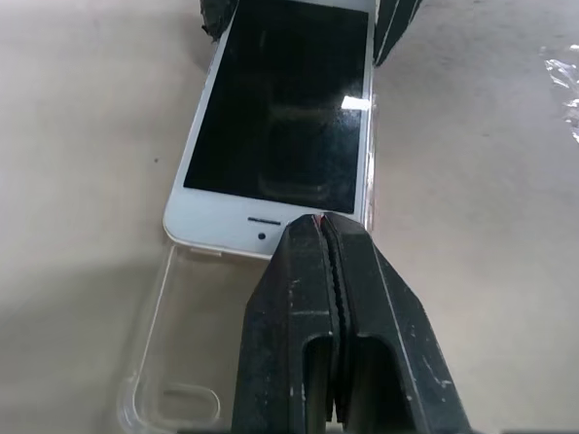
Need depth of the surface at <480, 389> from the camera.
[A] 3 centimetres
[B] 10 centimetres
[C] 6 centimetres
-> B
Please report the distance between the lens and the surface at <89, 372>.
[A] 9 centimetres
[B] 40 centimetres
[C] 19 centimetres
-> A
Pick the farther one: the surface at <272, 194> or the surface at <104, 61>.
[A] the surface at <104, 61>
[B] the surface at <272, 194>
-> A
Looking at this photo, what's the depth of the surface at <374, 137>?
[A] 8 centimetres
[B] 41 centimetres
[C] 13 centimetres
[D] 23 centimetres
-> C
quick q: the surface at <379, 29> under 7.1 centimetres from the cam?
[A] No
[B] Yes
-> A
